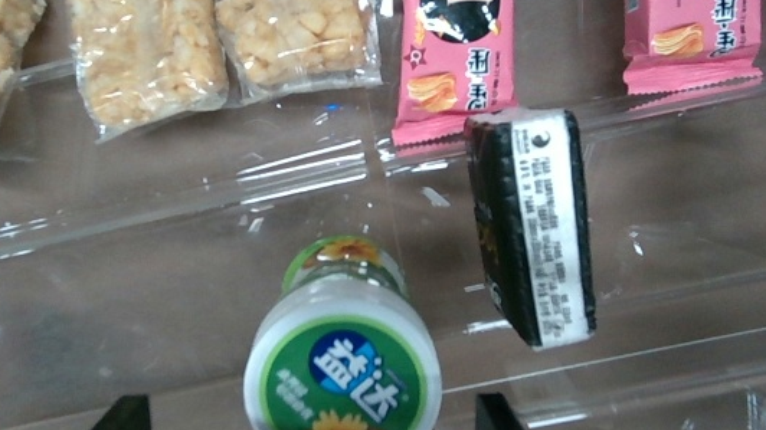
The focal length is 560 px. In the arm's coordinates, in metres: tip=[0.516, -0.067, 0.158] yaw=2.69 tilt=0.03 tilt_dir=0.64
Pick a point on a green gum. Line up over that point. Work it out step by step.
Green gum: at (343, 367)
Going straight down, the gripper lands at: (318, 399)
Error right in the image ≈ 0.008 m
Error up in the image ≈ 0.012 m
Image right, in the arm's axes = (cos(yaw), sin(yaw)) = (cos(2.69), sin(2.69)) = (-0.900, 0.436)
Image up, in the arm's axes = (-sin(yaw), cos(yaw)) = (-0.436, -0.900)
Move = error right · image right + error up · image up = 0.008 · (-0.900, 0.436) + 0.012 · (-0.436, -0.900) = (-0.012, -0.007) m
New position = tip + move = (0.516, -0.067) + (-0.012, -0.007) = (0.504, -0.074) m
Distance to move = √((-0.012)² + (-0.007)²) = 0.014 m
Already lined up (within 0.02 m)? 0.014 < 0.02, so yes
